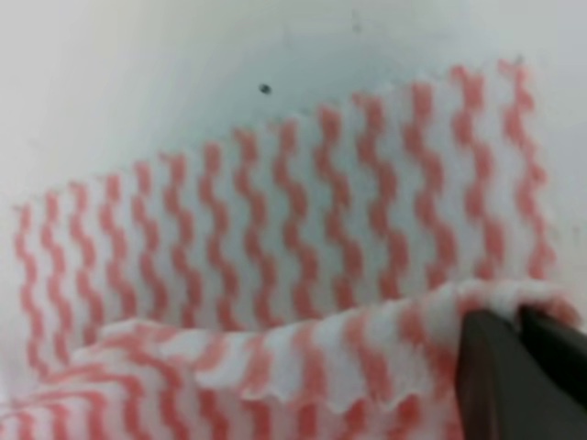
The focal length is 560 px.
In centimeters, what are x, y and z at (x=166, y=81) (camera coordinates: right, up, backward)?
(-4.1, 5.5, -19.8)

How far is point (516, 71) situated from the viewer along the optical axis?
154 millimetres

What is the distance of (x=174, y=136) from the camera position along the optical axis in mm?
193

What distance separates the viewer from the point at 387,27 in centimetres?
16.8

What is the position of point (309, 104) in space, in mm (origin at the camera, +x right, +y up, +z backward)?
(8, 42, -175)

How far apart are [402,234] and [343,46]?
6.4 centimetres

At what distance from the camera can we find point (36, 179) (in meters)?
0.216

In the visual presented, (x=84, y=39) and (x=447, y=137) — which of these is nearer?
(x=447, y=137)

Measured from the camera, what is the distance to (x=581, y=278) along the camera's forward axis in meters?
0.143

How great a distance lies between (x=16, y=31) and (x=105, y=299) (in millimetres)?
124

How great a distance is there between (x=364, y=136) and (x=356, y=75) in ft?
0.071

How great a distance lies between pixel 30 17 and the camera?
226 millimetres

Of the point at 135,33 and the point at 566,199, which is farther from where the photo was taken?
the point at 135,33

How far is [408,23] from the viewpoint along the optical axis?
6.50 inches

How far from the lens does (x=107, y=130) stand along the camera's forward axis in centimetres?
20.6

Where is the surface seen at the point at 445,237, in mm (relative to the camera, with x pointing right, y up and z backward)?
(42, 0, -146)

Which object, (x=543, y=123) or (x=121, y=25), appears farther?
(x=121, y=25)

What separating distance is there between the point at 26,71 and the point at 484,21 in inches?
6.82

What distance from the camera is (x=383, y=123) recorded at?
0.160 metres

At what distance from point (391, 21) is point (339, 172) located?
0.158 ft

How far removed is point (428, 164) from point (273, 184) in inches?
1.90
